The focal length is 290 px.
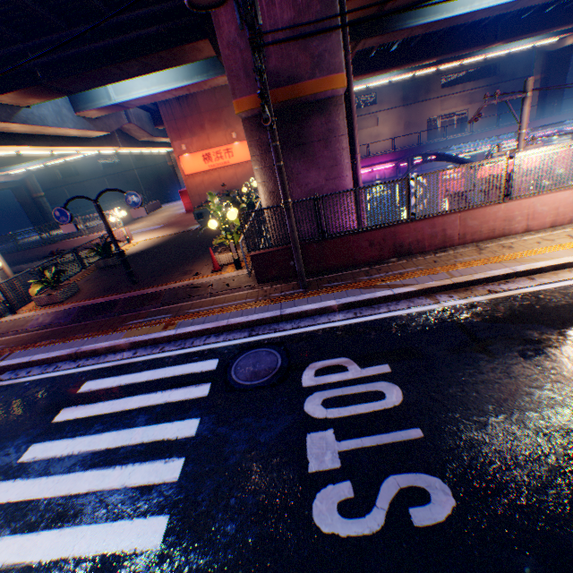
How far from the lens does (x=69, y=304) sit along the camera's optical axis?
33.7ft

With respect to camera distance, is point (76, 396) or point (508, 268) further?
point (508, 268)

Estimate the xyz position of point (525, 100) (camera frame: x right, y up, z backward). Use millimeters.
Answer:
(7203, 5588, -8617)

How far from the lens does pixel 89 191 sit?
161 feet

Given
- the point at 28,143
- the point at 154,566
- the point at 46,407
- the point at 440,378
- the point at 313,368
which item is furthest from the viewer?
the point at 28,143

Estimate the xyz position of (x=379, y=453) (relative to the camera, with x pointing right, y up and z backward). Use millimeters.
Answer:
(1217, -2192, -3762)

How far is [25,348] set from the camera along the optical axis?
27.3 ft

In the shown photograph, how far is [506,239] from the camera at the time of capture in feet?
26.7

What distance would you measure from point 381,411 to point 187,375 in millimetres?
3913

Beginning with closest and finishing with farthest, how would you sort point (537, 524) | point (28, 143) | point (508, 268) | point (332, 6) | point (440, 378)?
1. point (537, 524)
2. point (440, 378)
3. point (508, 268)
4. point (332, 6)
5. point (28, 143)

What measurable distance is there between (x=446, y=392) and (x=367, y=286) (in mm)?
3441

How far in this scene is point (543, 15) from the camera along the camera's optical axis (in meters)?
23.3

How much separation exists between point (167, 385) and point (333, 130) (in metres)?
8.15

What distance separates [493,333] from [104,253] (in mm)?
15988

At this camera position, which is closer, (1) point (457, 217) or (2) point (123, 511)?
(2) point (123, 511)

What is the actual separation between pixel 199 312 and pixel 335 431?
17.1 ft

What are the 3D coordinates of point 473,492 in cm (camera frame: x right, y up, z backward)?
(206, -228, -317)

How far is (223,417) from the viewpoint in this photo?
4.83m

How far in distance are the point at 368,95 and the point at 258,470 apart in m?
53.5

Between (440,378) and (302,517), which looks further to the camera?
(440,378)

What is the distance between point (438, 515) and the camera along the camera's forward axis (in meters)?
3.05

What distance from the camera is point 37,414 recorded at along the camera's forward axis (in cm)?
592

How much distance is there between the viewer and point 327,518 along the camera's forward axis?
10.6 ft
